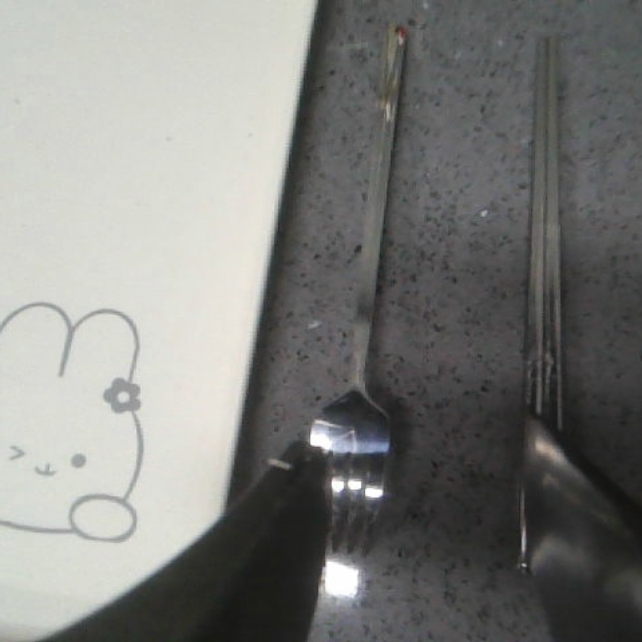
Prompt: How far does the camera sit from the fork at pixel [349, 428] (millimeters)? Reply in plain English.
Response: About 204 mm from the camera.

Prompt: By how much, and which way, is the fork at pixel [349, 428] off to the side of the gripper (millimeters)? Reply in plain English.
Response: 24 mm left, roughly.

